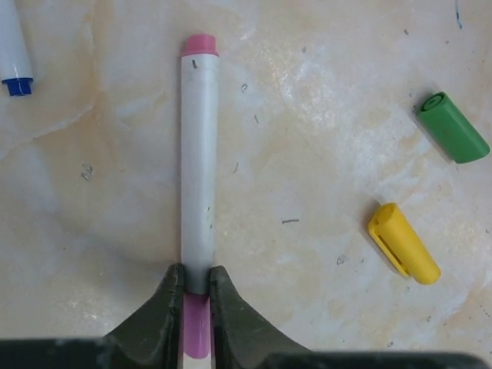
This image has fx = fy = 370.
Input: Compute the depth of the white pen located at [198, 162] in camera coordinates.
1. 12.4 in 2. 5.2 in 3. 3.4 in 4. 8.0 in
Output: 2
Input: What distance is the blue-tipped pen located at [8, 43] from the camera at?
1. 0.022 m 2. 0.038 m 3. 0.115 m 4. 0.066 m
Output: 3
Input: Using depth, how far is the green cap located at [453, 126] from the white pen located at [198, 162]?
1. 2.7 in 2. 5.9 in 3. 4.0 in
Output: 3
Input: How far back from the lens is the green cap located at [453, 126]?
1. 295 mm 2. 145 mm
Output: 2
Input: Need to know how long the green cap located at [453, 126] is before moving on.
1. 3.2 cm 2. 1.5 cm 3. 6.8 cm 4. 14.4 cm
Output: 1
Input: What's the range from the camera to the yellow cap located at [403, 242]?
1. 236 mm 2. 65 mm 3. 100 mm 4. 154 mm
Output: 4
